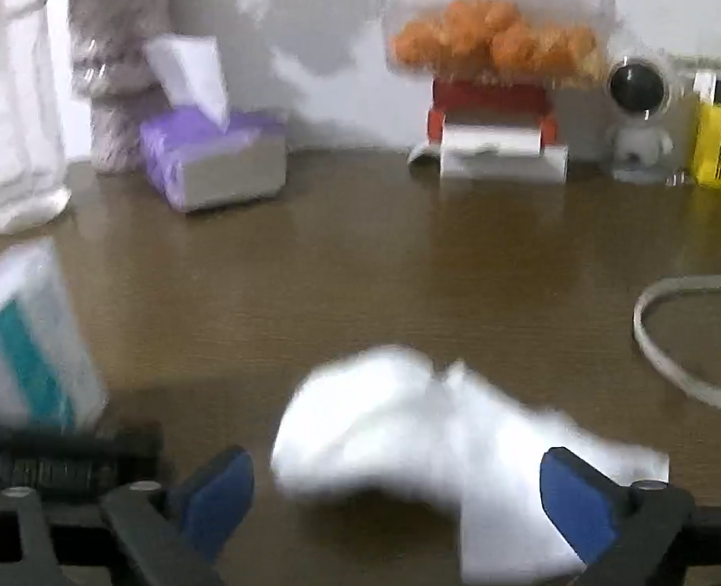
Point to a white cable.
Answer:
(676, 371)

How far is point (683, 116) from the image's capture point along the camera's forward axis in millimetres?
498

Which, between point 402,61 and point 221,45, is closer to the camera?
point 402,61

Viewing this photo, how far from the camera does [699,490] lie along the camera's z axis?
0.585ft

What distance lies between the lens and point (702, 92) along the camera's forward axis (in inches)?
18.85

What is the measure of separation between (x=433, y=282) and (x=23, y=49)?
0.424 m

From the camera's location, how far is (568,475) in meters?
0.105

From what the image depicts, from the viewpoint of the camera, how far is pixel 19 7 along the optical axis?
41.9 centimetres

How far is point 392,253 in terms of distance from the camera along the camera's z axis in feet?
1.244

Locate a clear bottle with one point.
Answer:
(6, 88)

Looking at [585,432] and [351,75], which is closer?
[585,432]

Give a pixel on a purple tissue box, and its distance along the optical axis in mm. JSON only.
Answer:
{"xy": [214, 162], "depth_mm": 455}

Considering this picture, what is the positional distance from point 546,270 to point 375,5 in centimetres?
39.1

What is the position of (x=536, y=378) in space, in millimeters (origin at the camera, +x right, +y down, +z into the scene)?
(78, 38, 249)

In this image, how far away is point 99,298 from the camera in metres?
0.343

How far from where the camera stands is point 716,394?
22.0cm

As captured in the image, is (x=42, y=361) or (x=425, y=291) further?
(x=425, y=291)

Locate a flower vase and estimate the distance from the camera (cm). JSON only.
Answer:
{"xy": [120, 64], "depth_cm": 56.4}

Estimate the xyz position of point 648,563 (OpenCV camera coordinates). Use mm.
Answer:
(37, 35, 63)

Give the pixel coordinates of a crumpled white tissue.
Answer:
(446, 434)

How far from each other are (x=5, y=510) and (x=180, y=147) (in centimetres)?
40.6
